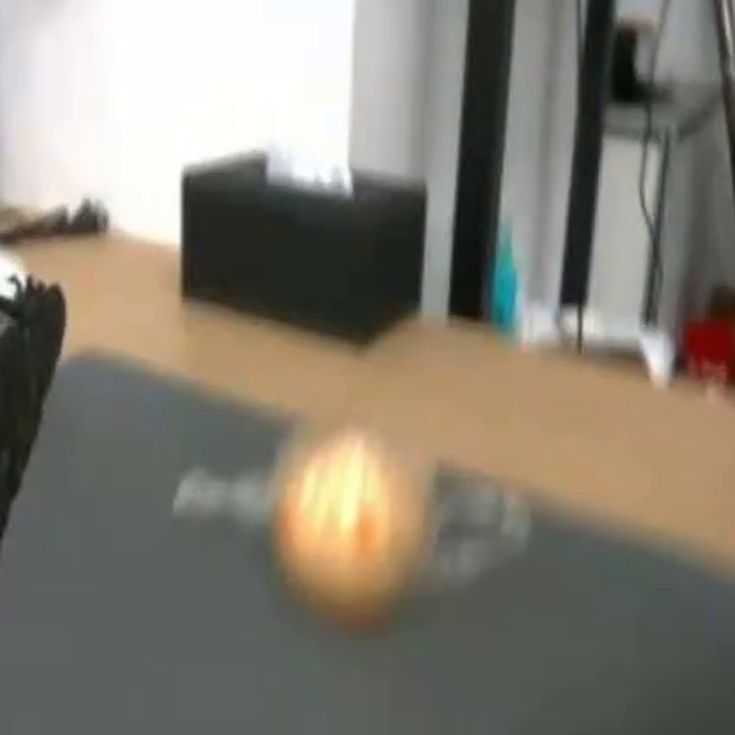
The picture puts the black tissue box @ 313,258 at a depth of 738 millimetres.
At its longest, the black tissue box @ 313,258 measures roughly 229 millimetres.
